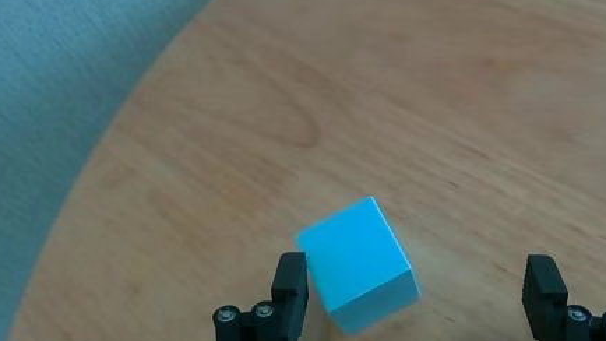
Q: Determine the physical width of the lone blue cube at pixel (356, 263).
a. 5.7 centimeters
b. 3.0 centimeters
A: b
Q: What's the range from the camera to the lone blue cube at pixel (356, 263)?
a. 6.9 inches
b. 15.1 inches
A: a
